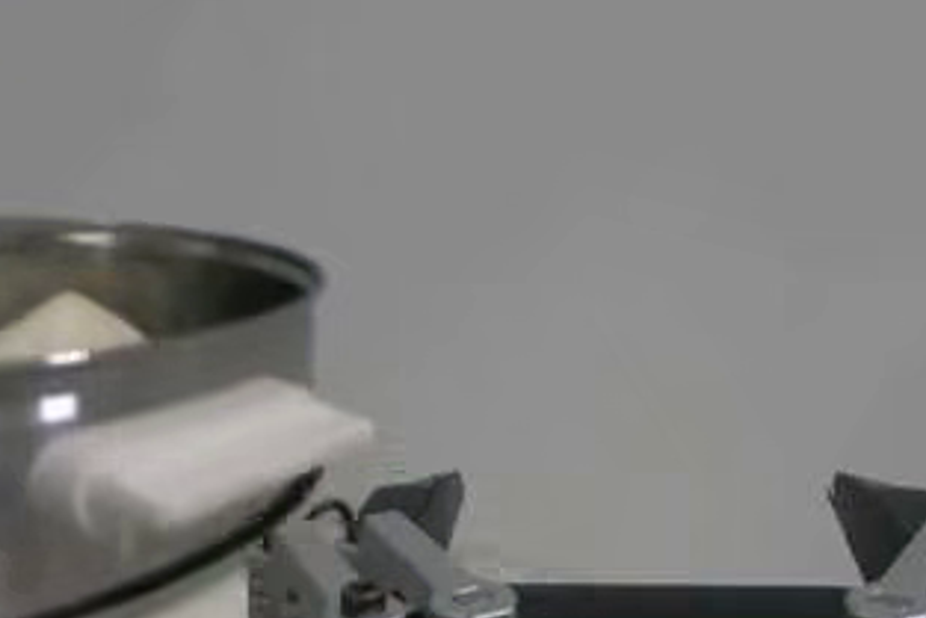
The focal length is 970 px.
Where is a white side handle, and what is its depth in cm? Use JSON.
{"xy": [176, 465], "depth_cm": 24.4}
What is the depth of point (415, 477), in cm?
64.4
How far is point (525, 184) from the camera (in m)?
0.598
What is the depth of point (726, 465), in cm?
56.4
